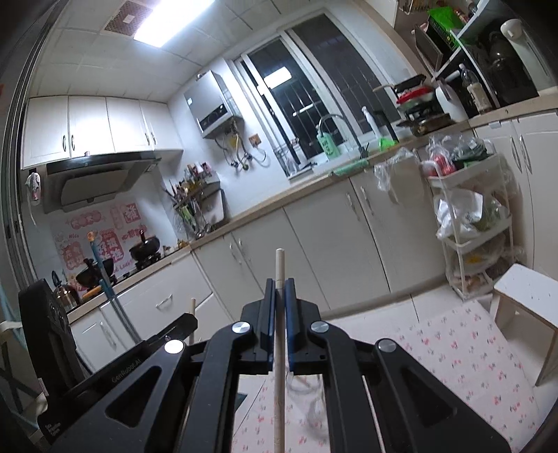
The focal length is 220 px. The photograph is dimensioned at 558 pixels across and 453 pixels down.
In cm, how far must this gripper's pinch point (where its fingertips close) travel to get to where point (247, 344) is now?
5.5

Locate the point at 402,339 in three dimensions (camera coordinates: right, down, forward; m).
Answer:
(0.254, 0.221, 0.352)

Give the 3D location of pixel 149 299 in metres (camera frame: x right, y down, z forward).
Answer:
(-0.737, 0.374, 1.007)

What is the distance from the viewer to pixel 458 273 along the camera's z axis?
753 millimetres

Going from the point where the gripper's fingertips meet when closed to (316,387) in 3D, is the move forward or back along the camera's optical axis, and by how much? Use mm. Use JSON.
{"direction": "forward", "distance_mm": 221}

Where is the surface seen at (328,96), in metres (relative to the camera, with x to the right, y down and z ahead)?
(0.383, -1.104, 1.436)

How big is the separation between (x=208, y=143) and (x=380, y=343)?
2.004m

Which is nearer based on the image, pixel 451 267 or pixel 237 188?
pixel 451 267

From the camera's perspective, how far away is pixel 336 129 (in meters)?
1.514

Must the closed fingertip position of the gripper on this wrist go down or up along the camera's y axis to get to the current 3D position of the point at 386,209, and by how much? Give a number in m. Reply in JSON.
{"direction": "up", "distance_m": 0.149}

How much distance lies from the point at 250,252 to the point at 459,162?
1.177m

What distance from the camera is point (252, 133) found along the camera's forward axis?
1.609 metres

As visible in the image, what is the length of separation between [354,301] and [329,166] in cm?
96.8

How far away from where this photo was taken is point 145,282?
1026mm

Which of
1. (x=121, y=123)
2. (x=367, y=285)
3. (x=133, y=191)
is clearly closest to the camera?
(x=367, y=285)

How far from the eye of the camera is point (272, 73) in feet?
4.993

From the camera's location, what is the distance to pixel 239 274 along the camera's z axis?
1351 mm

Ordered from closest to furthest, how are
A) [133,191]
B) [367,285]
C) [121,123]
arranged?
1. [367,285]
2. [121,123]
3. [133,191]

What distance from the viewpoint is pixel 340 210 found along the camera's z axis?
102.7 centimetres

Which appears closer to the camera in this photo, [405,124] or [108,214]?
[405,124]

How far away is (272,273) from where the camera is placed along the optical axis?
1.270 m

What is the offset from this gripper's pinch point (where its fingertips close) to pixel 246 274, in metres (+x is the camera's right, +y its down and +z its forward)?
(-0.218, 0.220, 1.206)

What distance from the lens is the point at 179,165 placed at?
1.895 meters

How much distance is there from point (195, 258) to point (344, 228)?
1.025 m

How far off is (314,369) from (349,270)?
3.654 ft

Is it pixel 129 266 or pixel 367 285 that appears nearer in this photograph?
pixel 367 285

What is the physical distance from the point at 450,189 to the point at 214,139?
1.756 m
